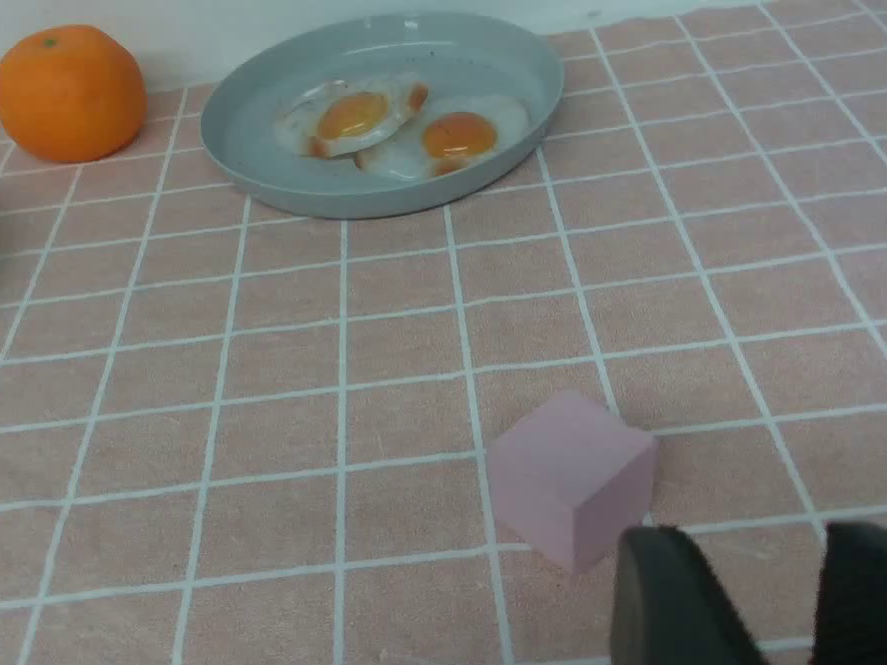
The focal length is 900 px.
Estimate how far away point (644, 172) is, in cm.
41.3
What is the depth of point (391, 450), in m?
0.313
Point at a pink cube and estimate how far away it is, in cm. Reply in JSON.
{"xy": [568, 460], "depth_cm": 25.4}
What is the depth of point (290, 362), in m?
0.354
